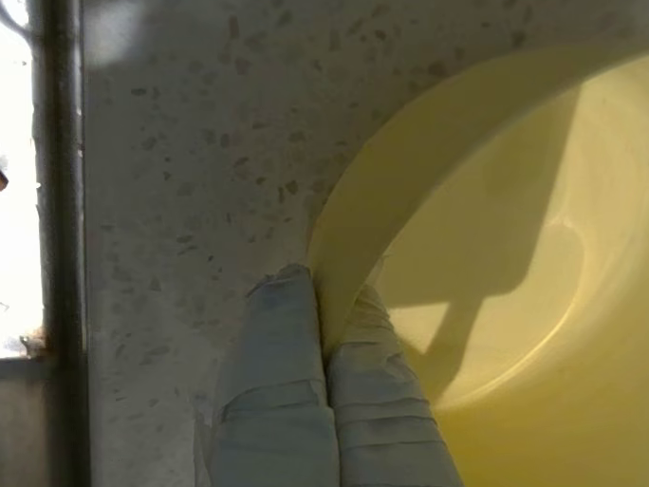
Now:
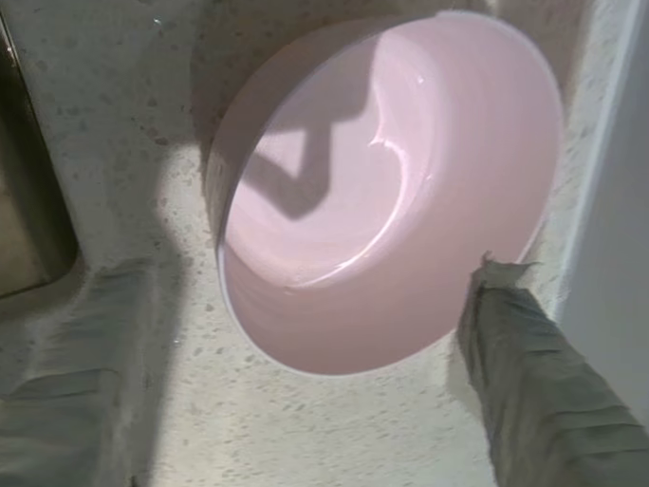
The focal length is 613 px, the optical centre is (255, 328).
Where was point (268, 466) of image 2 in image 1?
out of view
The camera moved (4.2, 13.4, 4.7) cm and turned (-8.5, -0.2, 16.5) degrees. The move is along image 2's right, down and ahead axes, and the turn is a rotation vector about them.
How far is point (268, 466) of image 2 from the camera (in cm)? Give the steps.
Match in image 1: out of view, so can't triangulate
Estimated depth: about 31.0 cm
